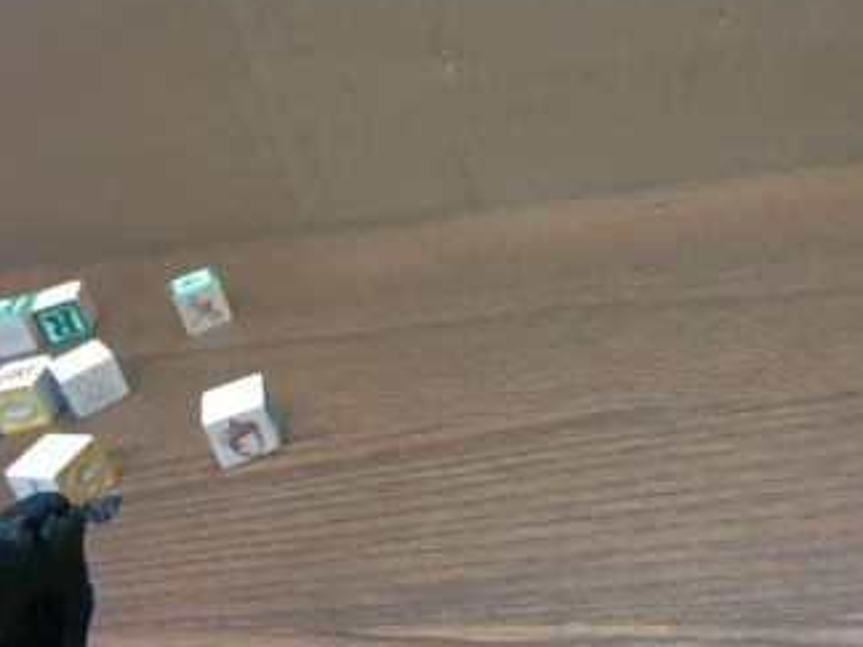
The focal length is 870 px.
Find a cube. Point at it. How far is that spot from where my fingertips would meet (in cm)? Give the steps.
Where the fingertips would meet: at (539, 546), depth ~ 9.5 cm
Cube: at (243, 427), depth ~ 42.0 cm
Ahead = object depth - fingertip depth = 42.0 - 9.5 = 32.5 cm
Right of the fingertips ~ -14.5 cm
Down from the fingertips ~ 6.2 cm
Straight-line distance = sqrt(ahead**2 + right**2 + down**2) = sqrt(32.5**2 + (-14.5)**2 + 6.2**2) = 36.1 cm
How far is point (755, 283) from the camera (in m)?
0.482
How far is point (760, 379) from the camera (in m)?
0.405
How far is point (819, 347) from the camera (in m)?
0.417
